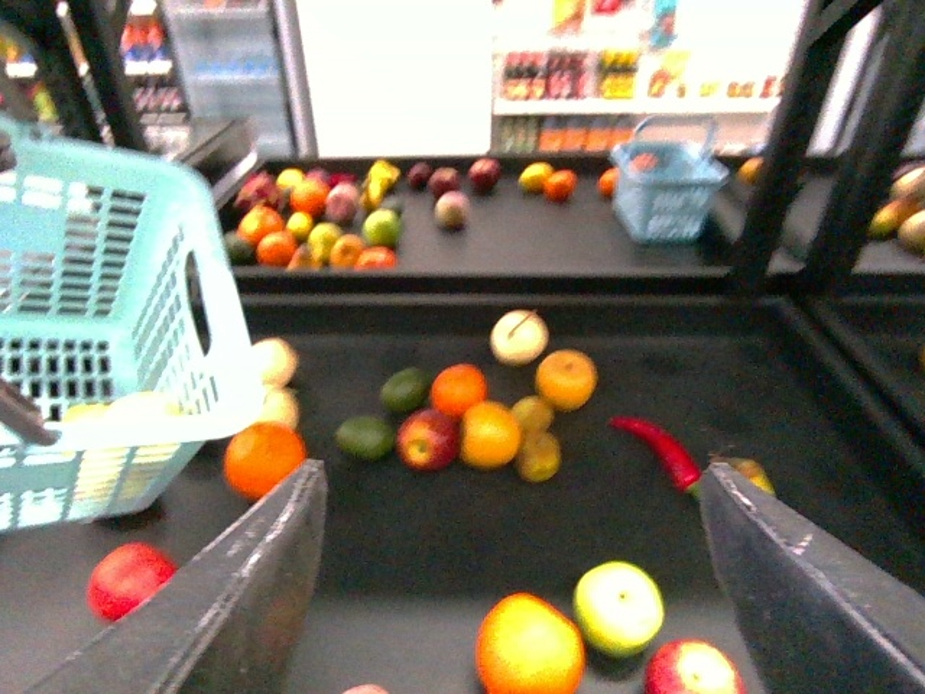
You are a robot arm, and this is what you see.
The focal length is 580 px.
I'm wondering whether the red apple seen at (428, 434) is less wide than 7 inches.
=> yes
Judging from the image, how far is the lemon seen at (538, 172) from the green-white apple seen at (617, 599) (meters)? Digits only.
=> 1.358
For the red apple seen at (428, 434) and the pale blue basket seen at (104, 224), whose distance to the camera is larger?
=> red apple
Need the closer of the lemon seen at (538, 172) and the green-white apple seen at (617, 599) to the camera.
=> green-white apple
